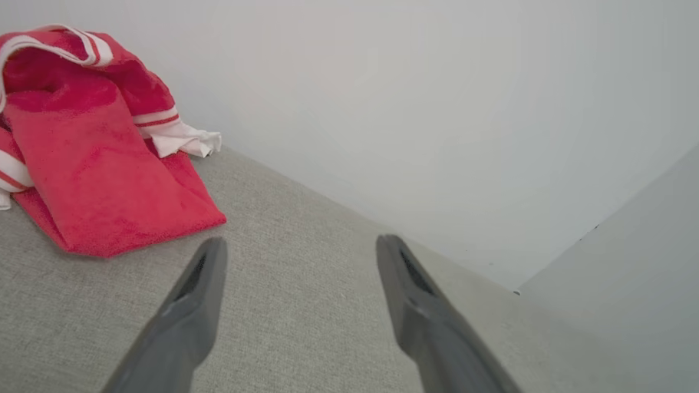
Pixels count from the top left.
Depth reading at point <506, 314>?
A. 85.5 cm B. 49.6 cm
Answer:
B.
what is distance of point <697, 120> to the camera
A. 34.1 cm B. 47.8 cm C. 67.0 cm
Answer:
C.
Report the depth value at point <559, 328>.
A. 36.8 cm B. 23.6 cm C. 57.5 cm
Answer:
C.
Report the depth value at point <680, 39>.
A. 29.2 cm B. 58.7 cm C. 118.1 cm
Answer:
B.
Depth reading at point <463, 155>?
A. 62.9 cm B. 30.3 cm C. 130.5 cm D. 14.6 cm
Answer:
A.
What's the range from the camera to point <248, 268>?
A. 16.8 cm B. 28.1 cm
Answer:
B.
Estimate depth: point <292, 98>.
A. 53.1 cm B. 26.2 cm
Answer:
A.
